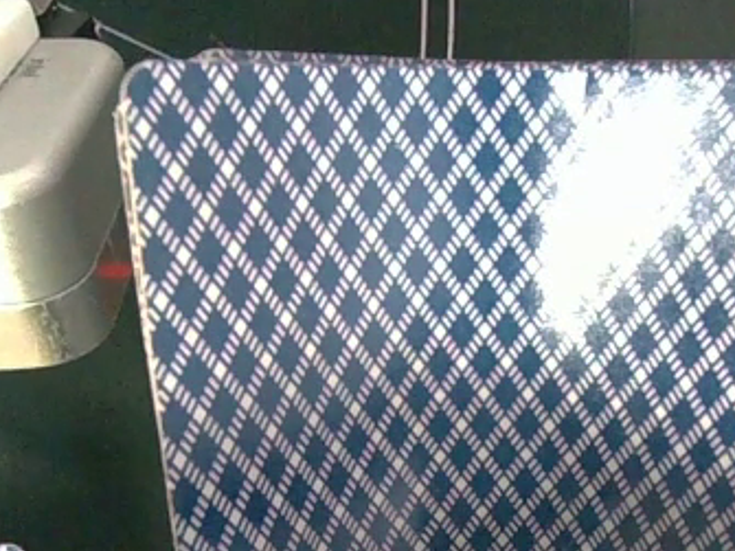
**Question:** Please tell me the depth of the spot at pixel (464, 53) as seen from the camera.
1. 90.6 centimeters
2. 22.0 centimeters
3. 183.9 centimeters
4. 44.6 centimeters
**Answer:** 2

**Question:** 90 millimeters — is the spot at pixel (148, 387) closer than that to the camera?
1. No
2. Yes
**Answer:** 1

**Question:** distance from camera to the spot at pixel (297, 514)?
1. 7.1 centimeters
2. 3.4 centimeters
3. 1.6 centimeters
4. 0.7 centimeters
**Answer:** 1

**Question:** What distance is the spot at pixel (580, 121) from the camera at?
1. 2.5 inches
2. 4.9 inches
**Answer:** 1

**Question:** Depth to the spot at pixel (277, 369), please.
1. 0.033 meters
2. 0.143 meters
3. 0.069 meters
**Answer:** 3

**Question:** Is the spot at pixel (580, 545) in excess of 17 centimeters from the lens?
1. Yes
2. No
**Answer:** 2

